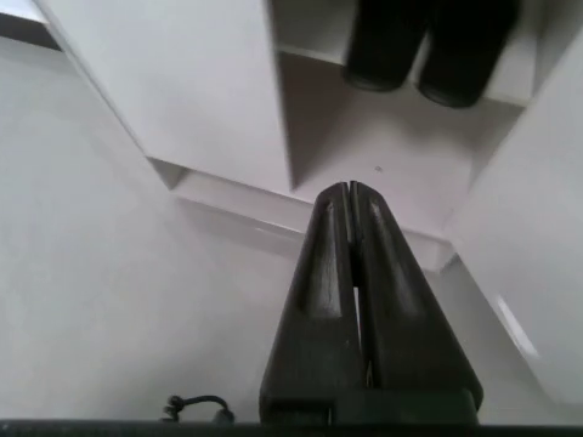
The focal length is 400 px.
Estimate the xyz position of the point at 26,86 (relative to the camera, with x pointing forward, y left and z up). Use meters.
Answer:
(1.089, 0.693, 0.346)

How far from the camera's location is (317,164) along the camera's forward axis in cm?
71.9

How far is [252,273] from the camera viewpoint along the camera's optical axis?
2.654ft

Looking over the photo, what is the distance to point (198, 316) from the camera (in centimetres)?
79.4

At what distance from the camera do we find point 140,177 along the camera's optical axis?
94.7 centimetres

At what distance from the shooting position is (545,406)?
63.4cm

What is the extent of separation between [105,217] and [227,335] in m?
0.393

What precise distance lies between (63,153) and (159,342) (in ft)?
1.794

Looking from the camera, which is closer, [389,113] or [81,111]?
[389,113]

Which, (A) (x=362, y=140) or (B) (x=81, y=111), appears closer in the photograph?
(A) (x=362, y=140)

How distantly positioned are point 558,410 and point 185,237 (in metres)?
0.754

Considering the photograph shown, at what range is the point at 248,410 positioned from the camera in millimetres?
716

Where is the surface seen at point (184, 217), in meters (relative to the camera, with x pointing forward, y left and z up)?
(0.868, 0.228, 0.002)

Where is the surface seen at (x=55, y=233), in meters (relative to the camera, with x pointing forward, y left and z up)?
(0.915, 0.520, -0.033)

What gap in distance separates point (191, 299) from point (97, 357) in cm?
20.8

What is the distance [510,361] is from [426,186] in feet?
1.124

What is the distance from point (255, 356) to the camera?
2.473 ft

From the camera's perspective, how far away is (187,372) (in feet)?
2.498

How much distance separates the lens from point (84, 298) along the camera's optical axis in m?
0.848

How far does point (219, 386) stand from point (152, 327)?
0.588 feet
